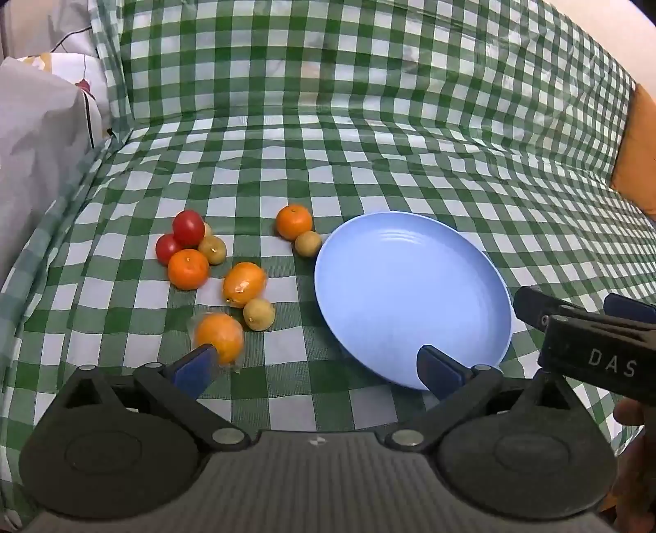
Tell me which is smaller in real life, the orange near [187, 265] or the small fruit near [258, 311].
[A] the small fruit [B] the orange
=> A
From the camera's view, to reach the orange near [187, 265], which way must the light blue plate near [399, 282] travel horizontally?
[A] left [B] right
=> A
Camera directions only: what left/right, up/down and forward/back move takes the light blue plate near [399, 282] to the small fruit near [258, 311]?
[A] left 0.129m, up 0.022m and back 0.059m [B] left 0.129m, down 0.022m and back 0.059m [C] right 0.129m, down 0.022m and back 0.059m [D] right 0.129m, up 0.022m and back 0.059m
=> B
